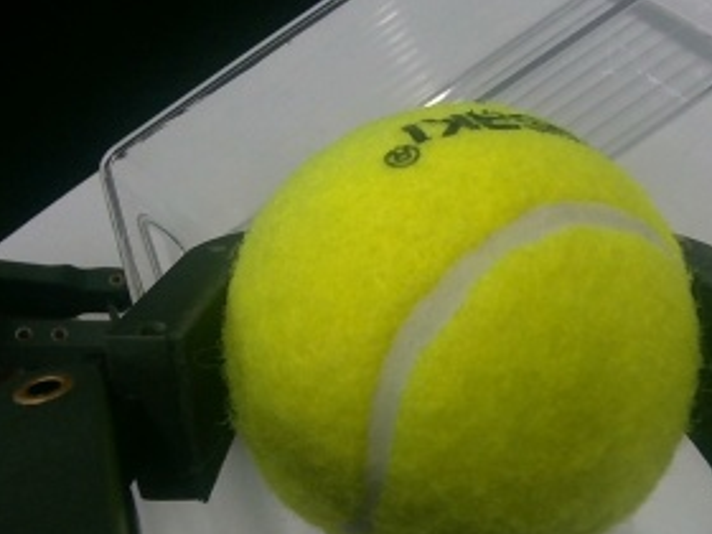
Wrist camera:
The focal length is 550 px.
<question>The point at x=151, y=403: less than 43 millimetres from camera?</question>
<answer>No</answer>
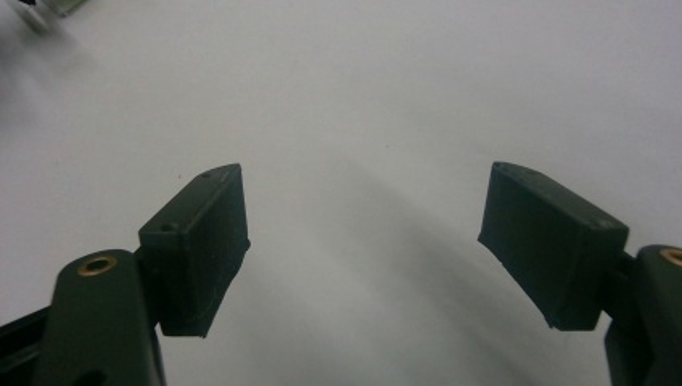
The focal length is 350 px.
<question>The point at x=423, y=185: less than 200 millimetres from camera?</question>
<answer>Yes</answer>
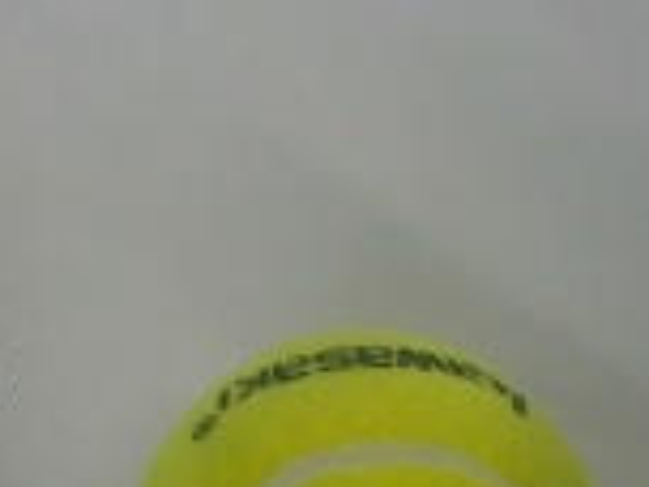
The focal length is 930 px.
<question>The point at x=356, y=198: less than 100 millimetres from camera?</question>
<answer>No</answer>
